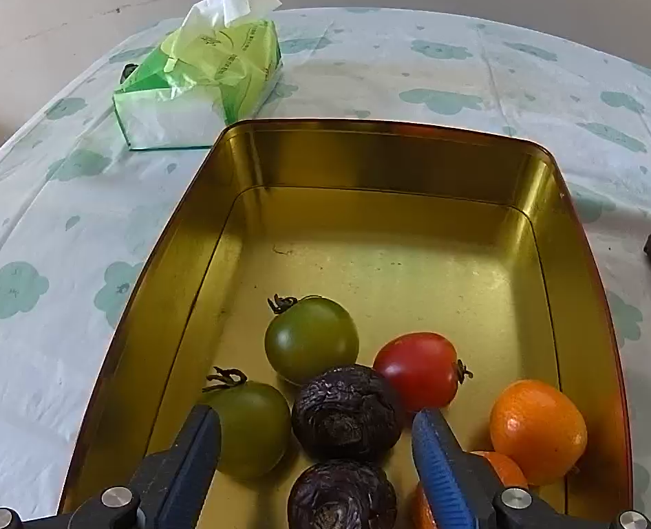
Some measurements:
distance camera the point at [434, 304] 196 millimetres
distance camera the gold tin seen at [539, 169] 201 millimetres
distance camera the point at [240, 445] 133 millimetres
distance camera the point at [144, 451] 152 millimetres
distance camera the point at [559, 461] 120 millimetres
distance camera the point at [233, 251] 223 millimetres
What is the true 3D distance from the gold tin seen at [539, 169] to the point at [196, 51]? 242 millimetres
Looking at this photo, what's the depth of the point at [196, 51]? 273 millimetres
